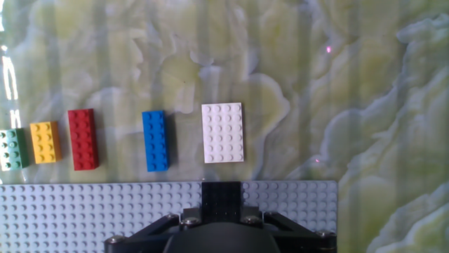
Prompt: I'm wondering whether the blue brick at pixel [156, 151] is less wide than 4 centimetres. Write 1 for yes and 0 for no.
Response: 1

